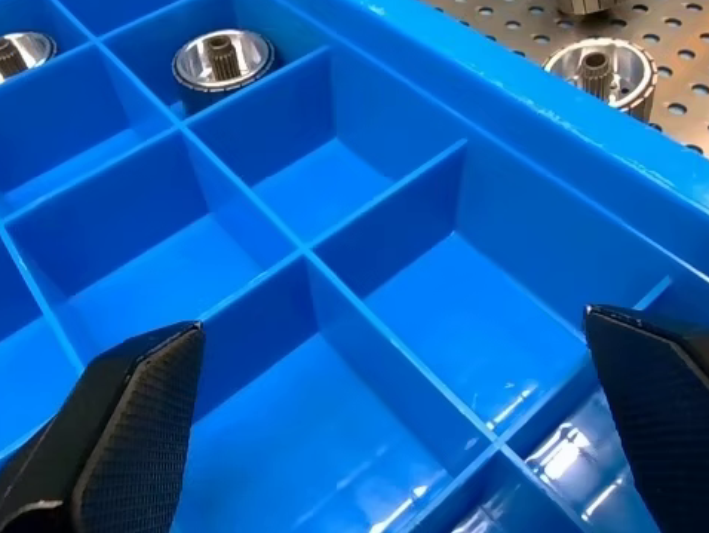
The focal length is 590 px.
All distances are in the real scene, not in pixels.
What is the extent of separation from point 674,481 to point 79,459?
0.244 feet

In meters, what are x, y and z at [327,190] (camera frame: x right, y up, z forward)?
(-0.010, 0.027, 0.207)

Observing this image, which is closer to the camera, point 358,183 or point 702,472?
point 702,472

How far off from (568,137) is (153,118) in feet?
0.442

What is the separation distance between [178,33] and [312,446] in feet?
0.508

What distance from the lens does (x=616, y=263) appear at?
0.133m

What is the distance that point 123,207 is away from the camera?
7.07 inches

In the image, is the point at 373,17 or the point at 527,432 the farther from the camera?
the point at 373,17

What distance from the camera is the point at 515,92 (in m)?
0.134

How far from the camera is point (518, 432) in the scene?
11.7 cm

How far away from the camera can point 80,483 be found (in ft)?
0.199

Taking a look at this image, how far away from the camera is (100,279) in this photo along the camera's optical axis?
0.630 ft

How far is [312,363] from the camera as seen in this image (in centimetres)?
17.1

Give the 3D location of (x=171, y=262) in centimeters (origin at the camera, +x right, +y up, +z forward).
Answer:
(-6.2, 0.1, 19.6)

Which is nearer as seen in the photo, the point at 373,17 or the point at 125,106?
the point at 373,17

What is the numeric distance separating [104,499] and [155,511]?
0.015 meters

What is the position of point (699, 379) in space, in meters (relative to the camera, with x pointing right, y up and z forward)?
(0.042, -0.014, 0.073)

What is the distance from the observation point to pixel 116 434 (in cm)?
6.7

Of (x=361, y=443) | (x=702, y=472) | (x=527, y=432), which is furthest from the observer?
(x=361, y=443)

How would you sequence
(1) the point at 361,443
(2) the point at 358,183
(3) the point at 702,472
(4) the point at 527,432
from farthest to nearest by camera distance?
(2) the point at 358,183, (1) the point at 361,443, (4) the point at 527,432, (3) the point at 702,472

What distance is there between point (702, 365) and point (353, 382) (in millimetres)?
105

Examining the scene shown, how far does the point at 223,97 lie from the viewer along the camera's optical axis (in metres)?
0.198

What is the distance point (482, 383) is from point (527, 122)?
2.89 inches
